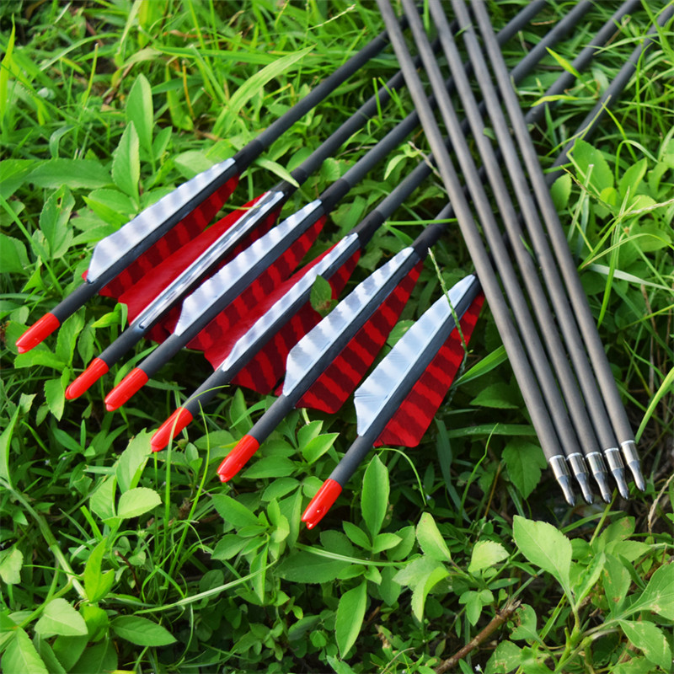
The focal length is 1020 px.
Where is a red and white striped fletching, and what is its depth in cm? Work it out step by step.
Location: (415, 365)
Endpoints: (365, 434), (476, 279)
Apparent span = √((476 - 365)² + (434 - 279)²) = 191 px
Physical span ≈ 9.0 cm
Depth = focal length × physical span / apparent span = 1020 × 9.0 / 191 = 48.1 cm
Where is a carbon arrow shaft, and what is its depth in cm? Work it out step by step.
Location: (185, 204)
Endpoints: (17, 342), (404, 22)
Apparent span = √((404 - 17)² + (342 - 22)²) = 502 px
Physical span ≈ 25.1 cm
Depth = focal length × physical span / apparent span = 1020 × 25.1 / 502 = 51.0 cm
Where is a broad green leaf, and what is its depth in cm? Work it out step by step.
Location: (375, 495)
Endpoints: (372, 537), (377, 455)
Apparent span = √((377 - 372)² + (537 - 455)²) = 82 px
Physical span ≈ 3.6 cm
Depth = focal length × physical span / apparent span = 1020 × 3.6 / 82 = 44.8 cm
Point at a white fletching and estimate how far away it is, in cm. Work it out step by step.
Location: (406, 356)
Endpoints: (357, 429), (472, 275)
Apparent span = √((472 - 357)² + (429 - 275)²) = 192 px
Physical span ≈ 9.0 cm
Depth = focal length × physical span / apparent span = 1020 × 9.0 / 192 = 47.8 cm
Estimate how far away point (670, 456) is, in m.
0.498
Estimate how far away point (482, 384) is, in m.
0.500
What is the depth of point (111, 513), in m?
0.450
